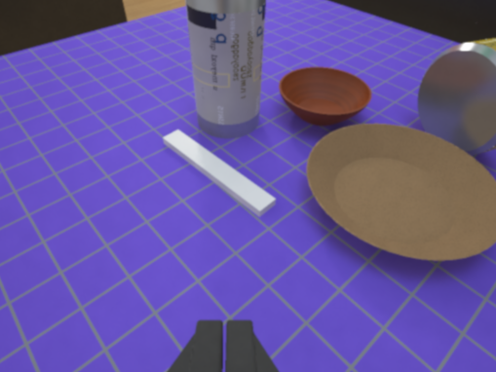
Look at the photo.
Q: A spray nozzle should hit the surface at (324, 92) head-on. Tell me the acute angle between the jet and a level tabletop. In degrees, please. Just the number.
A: 45
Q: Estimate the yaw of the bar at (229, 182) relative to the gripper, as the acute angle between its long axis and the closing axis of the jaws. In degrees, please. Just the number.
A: 46
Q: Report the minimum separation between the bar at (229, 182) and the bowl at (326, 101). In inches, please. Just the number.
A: 3
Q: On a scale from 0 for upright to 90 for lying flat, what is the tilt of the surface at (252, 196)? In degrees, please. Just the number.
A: 90
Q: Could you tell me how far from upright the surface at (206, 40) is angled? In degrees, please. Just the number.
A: 0
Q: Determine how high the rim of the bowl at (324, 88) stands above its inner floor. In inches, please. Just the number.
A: 1
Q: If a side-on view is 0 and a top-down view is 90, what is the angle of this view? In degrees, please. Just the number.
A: 46
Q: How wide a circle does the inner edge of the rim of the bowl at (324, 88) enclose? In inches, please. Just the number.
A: 3
